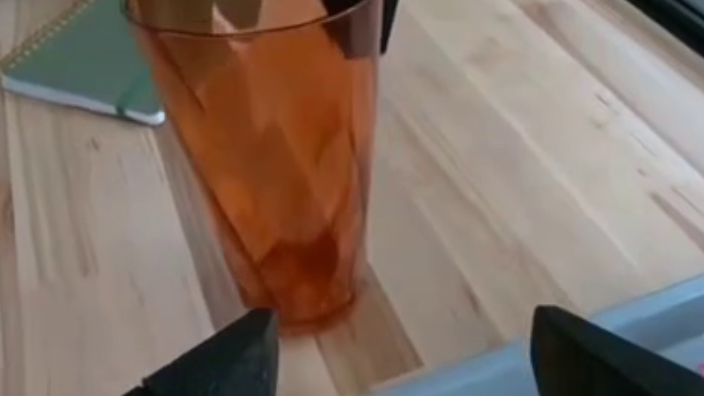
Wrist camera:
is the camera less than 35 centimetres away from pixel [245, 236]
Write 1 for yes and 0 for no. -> 1
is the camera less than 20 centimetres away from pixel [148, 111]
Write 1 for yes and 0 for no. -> 0
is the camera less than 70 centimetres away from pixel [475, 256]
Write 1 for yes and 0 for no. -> 1
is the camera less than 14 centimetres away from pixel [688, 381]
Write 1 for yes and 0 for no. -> 1
